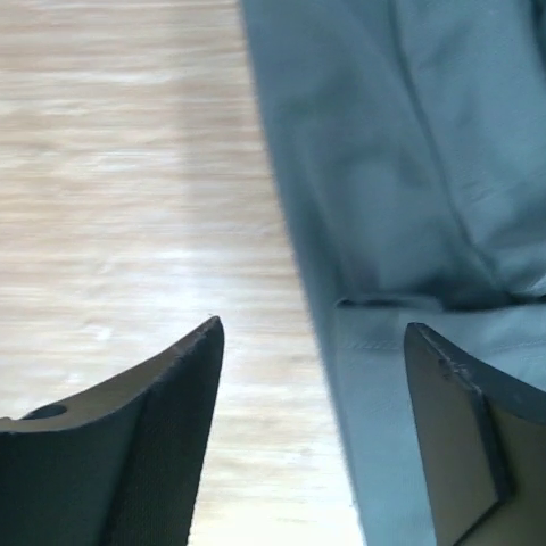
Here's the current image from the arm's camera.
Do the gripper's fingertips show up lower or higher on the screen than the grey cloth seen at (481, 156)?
lower
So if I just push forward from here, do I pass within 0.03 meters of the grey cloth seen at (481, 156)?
no
